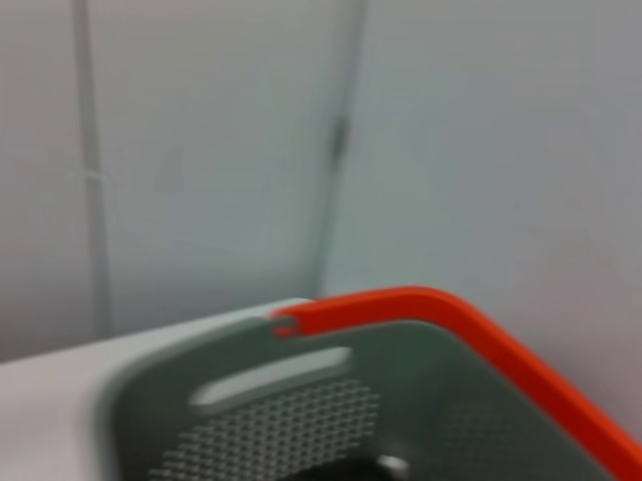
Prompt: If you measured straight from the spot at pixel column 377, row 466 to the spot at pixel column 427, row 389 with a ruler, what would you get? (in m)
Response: 0.093 m

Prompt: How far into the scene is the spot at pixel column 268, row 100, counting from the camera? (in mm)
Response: Its depth is about 641 mm.

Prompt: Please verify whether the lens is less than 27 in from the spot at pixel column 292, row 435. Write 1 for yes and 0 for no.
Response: 1

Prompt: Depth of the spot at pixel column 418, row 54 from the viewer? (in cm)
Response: About 54.6 cm.

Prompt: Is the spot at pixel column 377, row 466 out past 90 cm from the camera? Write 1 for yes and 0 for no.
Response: 0

